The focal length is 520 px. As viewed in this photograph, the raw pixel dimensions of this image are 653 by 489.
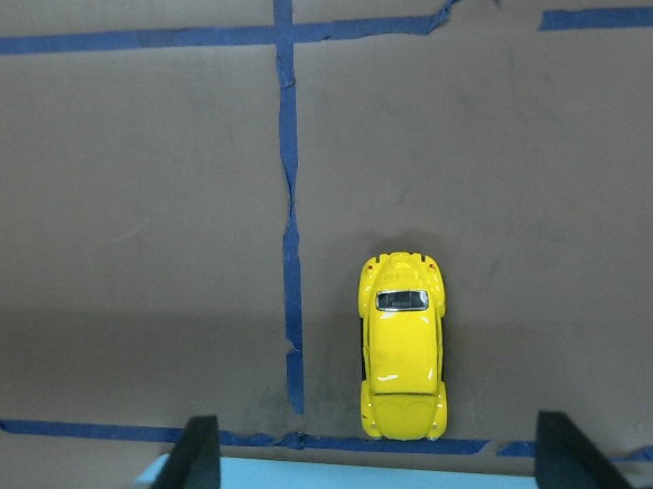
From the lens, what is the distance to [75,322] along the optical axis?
0.328 meters

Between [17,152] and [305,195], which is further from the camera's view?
[17,152]

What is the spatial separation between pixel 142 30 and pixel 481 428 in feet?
0.988

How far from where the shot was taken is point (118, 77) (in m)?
0.300

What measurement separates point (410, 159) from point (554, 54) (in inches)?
3.61

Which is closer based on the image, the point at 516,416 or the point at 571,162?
the point at 571,162

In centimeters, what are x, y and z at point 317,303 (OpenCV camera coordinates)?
(-0.5, 3.5, 30.5)

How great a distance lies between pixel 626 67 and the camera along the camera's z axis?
0.856ft

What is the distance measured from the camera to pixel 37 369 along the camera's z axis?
0.337 meters

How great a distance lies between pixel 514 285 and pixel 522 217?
0.039 meters

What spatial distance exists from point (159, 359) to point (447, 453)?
0.184 metres

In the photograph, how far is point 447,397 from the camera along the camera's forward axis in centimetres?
30.4

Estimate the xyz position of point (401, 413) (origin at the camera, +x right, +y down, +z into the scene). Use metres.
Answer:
(0.041, 0.092, 0.283)

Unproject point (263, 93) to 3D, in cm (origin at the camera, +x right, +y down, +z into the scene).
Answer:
(-3.5, -8.5, 29.0)

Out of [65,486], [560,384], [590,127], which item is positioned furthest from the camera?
[65,486]

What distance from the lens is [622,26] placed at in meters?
0.258

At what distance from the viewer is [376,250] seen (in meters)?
0.296

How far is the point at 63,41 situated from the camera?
30.1 centimetres

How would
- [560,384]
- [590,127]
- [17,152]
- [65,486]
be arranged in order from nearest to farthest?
[590,127] → [560,384] → [17,152] → [65,486]

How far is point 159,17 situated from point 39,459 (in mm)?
291

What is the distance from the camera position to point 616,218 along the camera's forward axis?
10.75 inches

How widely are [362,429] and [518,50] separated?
0.232 m

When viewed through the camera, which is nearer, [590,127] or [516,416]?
[590,127]
